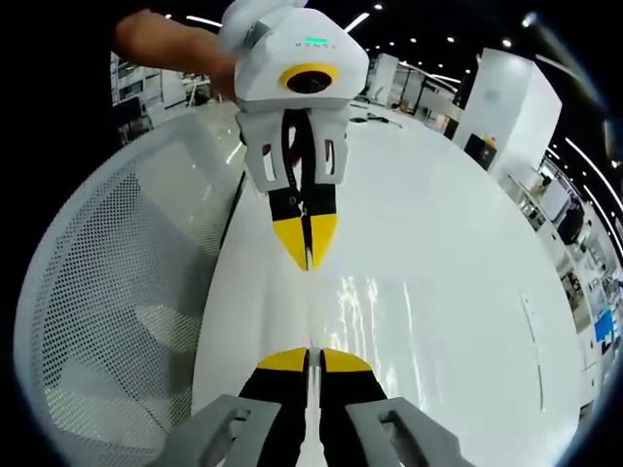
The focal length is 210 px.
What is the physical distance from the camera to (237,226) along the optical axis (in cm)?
27.3

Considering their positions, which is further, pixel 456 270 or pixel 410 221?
pixel 410 221

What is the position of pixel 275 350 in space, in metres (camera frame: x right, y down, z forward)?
(-0.036, 0.097, 0.182)

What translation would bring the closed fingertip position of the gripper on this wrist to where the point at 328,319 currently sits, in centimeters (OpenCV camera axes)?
(0.6, 1.8, 8.4)

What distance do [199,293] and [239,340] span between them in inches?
2.97

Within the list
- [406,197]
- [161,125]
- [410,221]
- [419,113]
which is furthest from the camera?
[419,113]

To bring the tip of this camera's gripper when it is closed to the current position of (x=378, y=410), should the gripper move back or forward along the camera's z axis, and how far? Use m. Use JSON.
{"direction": "back", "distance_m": 0.075}

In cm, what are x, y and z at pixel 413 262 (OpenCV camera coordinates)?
(15.1, 1.7, 28.2)

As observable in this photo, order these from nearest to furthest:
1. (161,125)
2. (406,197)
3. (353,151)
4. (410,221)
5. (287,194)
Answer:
(287,194)
(161,125)
(410,221)
(406,197)
(353,151)

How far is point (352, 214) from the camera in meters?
0.327

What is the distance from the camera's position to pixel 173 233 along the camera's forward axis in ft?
0.661

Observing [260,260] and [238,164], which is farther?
[238,164]

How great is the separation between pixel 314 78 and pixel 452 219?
433 mm

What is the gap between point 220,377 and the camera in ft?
0.505

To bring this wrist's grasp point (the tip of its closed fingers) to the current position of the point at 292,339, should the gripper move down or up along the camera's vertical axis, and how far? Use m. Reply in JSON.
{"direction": "down", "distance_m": 0.033}

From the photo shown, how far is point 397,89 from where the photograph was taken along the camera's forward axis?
4250mm

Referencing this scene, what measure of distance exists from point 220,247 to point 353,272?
0.181 meters

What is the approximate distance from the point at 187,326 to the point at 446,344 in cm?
30.9

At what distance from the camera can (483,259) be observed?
0.322 m

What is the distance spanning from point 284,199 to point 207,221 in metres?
0.163

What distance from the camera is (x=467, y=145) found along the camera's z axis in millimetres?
1714

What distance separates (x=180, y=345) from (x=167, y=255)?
100mm

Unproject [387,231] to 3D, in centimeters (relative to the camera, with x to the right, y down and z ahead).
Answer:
(12.2, -3.2, 31.5)

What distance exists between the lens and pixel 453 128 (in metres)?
2.201

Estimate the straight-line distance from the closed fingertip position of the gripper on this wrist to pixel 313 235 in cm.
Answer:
7.7

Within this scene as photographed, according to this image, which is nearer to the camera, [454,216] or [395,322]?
[395,322]

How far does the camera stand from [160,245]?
0.590 ft
